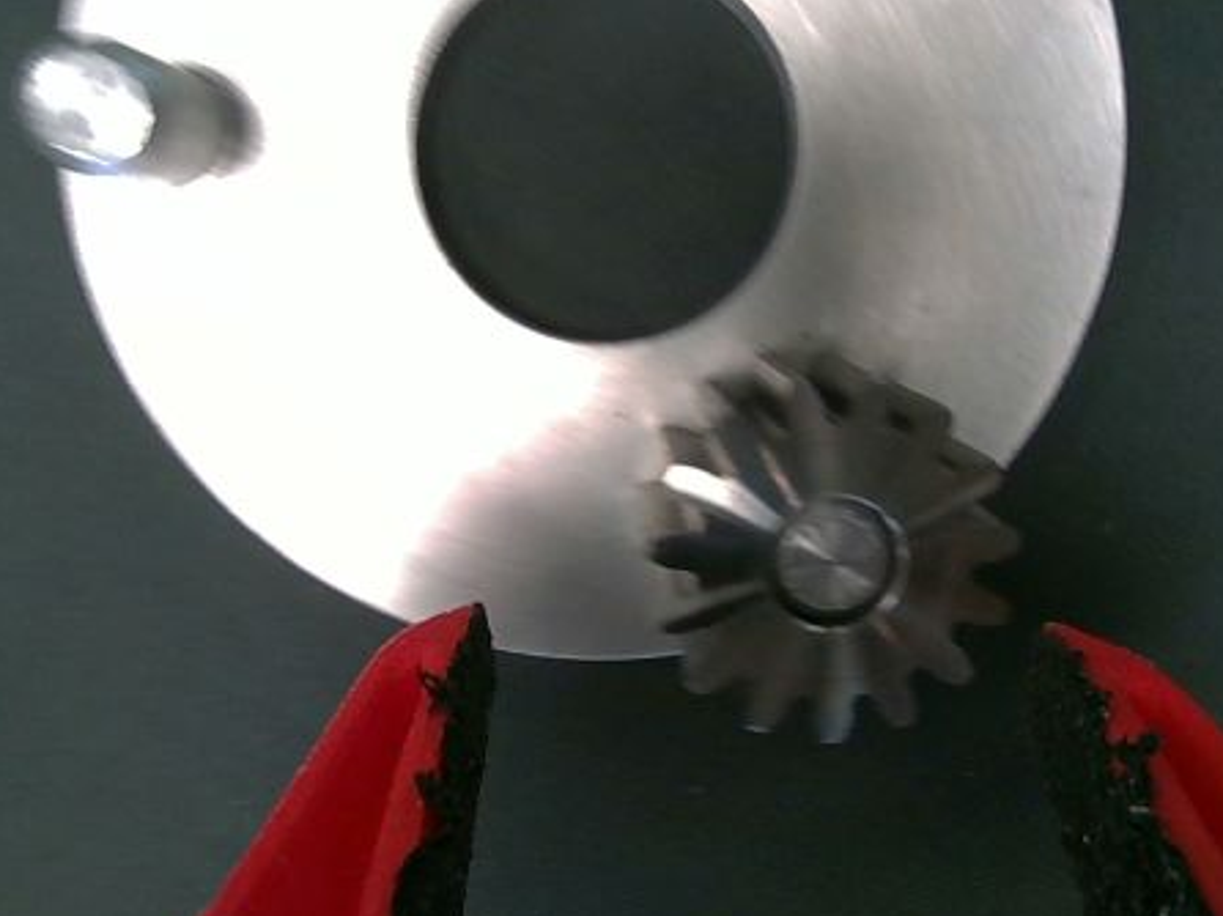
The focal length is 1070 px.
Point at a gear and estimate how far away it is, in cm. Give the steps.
Position in the image: (829, 533)
Edge pixels: (662, 530), (978, 565)
Size in pixels = √((978 − 662)² + (565 − 530)²) = 318 px
True size ≈ 3.6 cm
Distance from the camera = focal length × true size / size in pixels = 1070 × 3.6 / 318 = 12.1 cm
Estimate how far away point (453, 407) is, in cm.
13.8
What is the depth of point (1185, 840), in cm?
6.9
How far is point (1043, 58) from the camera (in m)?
0.135
